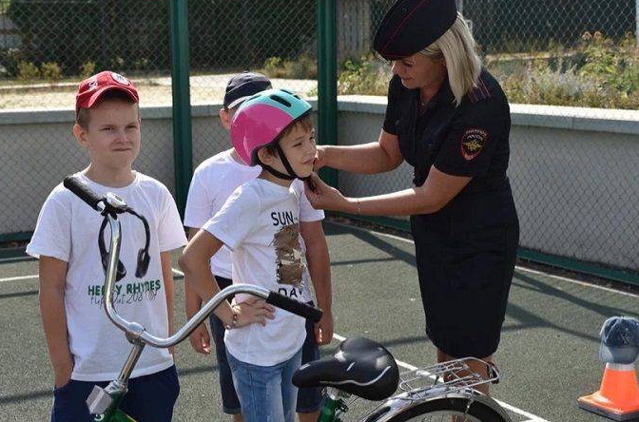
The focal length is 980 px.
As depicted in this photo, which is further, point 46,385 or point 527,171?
point 527,171

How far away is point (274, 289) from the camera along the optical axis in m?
3.01

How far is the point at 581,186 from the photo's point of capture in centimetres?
790

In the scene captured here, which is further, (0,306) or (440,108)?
(0,306)

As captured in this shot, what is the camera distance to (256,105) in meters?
2.90

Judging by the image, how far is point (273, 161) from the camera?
2.95 m

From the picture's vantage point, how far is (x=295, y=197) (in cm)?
312

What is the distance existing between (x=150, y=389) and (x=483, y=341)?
45.9 inches

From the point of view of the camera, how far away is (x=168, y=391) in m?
3.11

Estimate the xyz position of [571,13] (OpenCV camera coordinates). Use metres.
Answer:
(2.11, -1.65, 8.19)

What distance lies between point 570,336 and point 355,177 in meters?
4.60

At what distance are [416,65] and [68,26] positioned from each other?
298 inches

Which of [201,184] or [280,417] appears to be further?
[201,184]

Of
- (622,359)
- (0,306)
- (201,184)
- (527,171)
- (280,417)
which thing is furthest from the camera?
(527,171)

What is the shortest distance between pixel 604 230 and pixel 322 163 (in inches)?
192

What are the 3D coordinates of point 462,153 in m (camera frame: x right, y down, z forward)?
(0.48, -0.19, 3.27)

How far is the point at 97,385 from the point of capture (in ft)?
9.85

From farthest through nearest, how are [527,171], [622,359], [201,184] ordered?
[527,171] → [622,359] → [201,184]

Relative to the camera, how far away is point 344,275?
7.83 m

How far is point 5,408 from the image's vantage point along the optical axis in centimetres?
493

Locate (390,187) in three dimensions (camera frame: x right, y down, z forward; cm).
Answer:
(71, -23, 985)

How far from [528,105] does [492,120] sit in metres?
5.59

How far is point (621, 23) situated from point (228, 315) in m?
6.26
